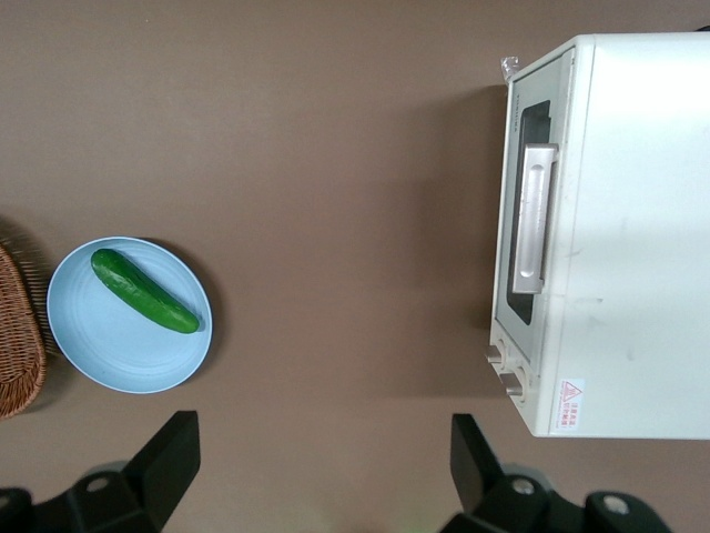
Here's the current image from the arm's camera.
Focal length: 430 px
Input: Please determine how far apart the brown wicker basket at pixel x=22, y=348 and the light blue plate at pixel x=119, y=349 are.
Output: 12.9 centimeters
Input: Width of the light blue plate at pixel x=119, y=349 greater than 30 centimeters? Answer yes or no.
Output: no
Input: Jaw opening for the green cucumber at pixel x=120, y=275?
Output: 4.2 centimeters
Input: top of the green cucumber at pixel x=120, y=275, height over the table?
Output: 4.0 centimeters
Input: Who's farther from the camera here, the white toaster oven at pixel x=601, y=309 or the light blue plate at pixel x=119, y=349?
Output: the light blue plate
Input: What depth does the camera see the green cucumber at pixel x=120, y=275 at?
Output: 54.6 centimeters
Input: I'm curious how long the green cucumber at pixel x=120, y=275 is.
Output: 15.8 centimeters
